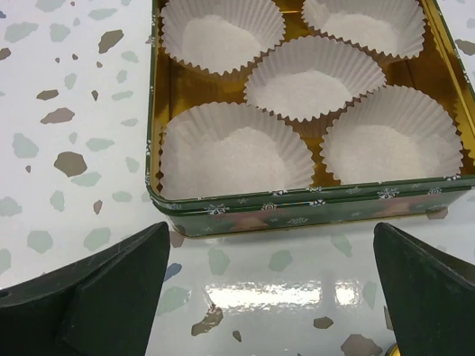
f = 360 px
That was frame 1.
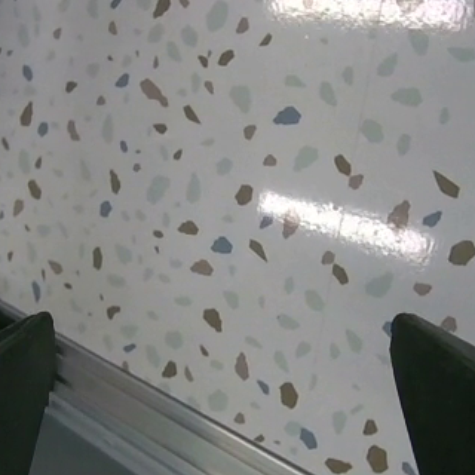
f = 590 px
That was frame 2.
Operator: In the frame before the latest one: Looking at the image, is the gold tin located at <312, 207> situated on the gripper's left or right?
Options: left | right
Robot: right
